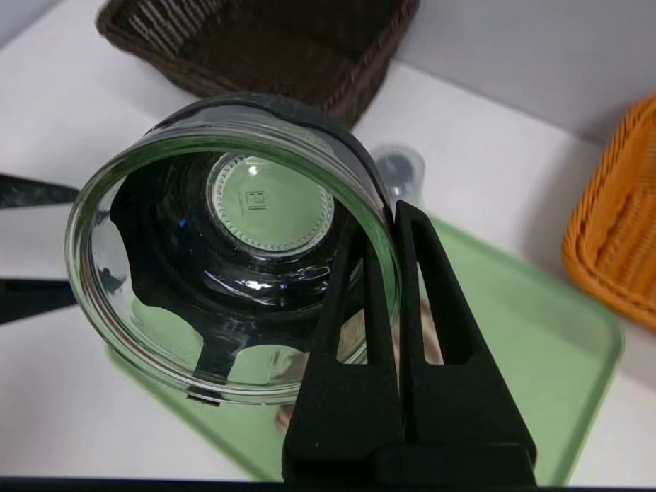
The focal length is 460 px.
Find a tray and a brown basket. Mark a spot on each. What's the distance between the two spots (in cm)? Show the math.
Tray: pixel (551, 331), depth ≈ 38.3 cm
Brown basket: pixel (293, 39), depth ≈ 55.6 cm
Offset in the image plane ≈ 39.7 cm
Depth offset = 55.6 - 38.3 = 17.3 cm
Total distance = √(offset in the image plane² + depth offset²) = √(39.7² + 17.3²) = 43.3 cm
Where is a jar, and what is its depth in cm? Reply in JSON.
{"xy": [211, 213], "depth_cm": 12.1}
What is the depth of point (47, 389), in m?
0.403
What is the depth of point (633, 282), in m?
0.391
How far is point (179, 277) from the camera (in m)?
0.120
